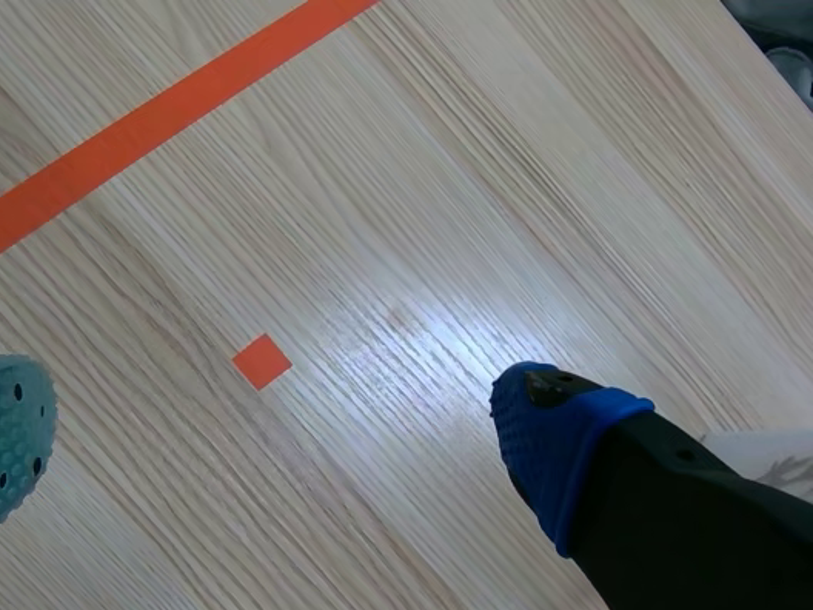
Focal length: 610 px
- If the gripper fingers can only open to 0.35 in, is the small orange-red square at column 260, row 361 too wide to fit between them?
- Yes
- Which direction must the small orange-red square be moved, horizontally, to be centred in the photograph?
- Right
